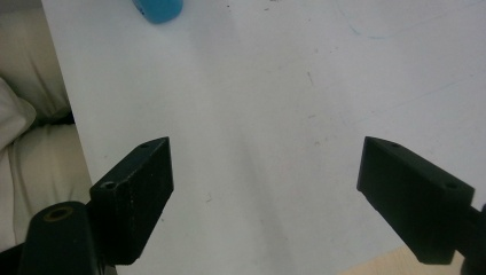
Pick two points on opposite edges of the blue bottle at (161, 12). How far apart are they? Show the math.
True size ≈ 3.8 cm
Edges: (140, 12), (179, 12)
Apparent size = 179 − 140 = 39 px
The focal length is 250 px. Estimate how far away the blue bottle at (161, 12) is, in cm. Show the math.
Depth = focal length × true size / apparent size = 250 × 3.8 / 39 = 24.4 cm
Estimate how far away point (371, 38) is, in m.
0.261
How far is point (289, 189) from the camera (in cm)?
23.5
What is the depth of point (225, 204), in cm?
23.3
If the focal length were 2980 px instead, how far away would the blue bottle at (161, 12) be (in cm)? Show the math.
Depth = focal length × true size / apparent size = 2980 × 3.8 / 39 = 290.4 cm
